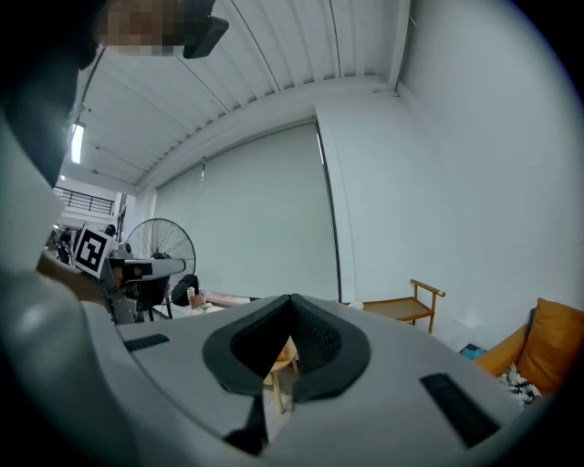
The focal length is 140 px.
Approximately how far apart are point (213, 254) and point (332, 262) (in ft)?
4.59

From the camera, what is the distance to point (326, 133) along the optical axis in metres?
1.10

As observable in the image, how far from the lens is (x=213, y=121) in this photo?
1.45 meters

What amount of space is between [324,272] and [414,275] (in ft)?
2.44

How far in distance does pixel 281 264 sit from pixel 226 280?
0.73 metres

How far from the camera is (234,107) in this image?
1.35 m

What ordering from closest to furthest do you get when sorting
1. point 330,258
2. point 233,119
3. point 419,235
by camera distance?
point 419,235, point 330,258, point 233,119

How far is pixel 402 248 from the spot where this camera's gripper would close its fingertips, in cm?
111.5

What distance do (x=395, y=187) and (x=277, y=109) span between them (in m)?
1.46

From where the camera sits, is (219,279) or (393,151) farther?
(219,279)

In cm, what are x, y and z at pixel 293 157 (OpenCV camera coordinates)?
(0.7, -79.2, 138.1)

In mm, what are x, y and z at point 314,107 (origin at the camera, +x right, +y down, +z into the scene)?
(236, -1352, 1197)

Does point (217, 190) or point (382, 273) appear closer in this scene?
point (382, 273)

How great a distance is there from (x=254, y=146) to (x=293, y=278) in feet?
5.32

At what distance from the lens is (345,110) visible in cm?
106.7

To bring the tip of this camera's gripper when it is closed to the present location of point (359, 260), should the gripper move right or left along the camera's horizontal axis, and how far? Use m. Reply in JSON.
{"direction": "right", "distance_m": 0.499}

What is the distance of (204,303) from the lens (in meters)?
1.54

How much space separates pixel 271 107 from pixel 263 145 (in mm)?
462

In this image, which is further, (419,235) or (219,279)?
(219,279)

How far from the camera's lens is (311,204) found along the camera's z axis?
4.218 feet

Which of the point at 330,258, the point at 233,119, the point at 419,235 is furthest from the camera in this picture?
the point at 233,119

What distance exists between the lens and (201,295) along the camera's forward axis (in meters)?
1.54

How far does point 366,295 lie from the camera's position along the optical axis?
898mm

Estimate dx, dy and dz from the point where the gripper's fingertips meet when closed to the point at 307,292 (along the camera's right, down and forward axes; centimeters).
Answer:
(14.1, 52.5, 111.7)

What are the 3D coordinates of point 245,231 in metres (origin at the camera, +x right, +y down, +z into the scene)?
(-0.522, 0.005, 1.460)

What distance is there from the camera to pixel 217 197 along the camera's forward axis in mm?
1624

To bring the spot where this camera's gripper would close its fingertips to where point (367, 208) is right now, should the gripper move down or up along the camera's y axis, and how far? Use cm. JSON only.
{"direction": "up", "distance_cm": 22.1}
